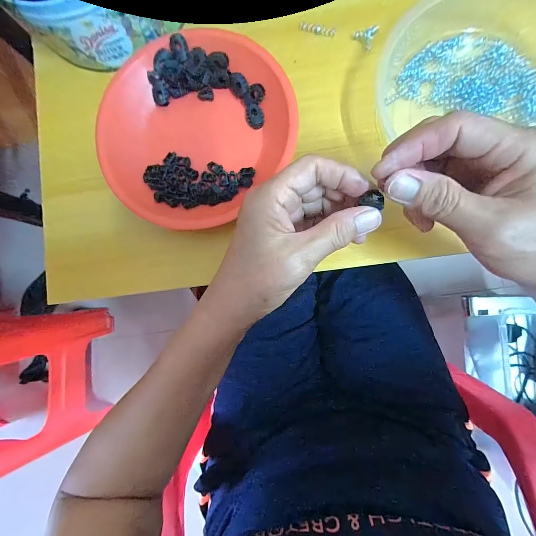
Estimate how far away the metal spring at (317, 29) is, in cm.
28.4
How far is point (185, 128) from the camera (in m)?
0.262
